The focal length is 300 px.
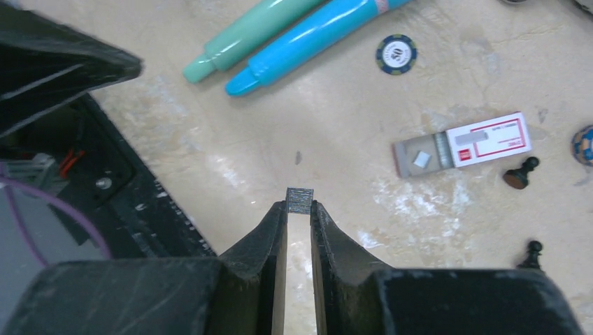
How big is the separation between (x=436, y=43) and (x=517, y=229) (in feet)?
0.649

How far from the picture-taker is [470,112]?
29.4 centimetres

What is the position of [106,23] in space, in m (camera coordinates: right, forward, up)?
(-0.230, 0.352, 0.175)

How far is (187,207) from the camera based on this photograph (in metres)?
0.344

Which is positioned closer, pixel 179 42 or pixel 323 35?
pixel 323 35

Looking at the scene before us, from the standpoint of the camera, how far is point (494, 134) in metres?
0.278

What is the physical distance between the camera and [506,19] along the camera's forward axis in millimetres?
286

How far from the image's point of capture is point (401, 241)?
30.9 cm

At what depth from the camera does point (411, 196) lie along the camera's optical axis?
0.306 metres

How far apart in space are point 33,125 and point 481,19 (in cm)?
44.7

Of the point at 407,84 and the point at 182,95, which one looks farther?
the point at 182,95

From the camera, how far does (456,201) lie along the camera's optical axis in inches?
11.77

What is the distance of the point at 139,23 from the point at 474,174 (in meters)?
0.399

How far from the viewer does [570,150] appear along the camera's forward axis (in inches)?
11.07

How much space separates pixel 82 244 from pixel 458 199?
42.6 centimetres

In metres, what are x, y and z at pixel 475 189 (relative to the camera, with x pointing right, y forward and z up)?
(0.170, 0.296, -0.017)

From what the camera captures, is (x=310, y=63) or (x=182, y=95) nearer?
(x=310, y=63)

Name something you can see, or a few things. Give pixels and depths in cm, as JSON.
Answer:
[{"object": "open staple box", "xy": [461, 143], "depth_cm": 28.2}, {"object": "staples", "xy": [300, 198], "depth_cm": 15.0}]
